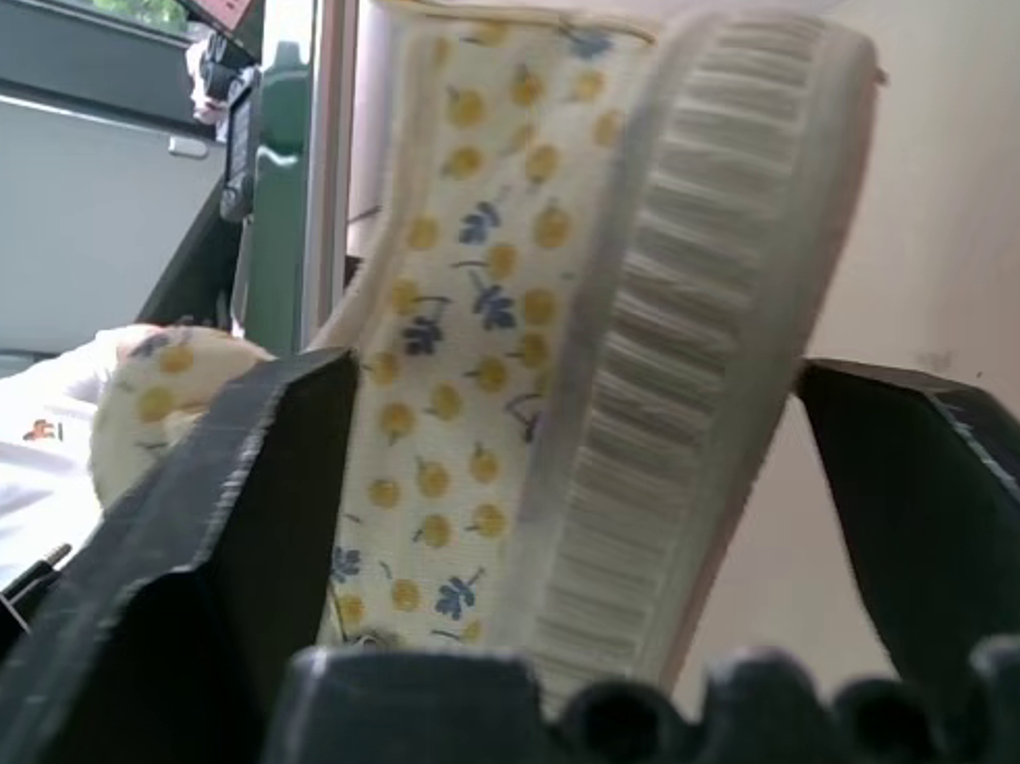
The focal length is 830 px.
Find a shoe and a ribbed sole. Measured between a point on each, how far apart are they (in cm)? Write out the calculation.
Shoe: pixel (578, 310), depth ≈ 9.8 cm
Ribbed sole: pixel (740, 165), depth ≈ 9.0 cm
Gap in the image plane ≈ 2.3 cm
Depth gap = 9.8 − 9.0 = 0.8 cm
Distance = √(gap in the image plane² + depth gap²) = √(2.3² + 0.8²) = 2.4 cm
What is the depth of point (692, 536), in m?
0.098
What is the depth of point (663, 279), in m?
0.091
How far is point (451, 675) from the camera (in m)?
0.050
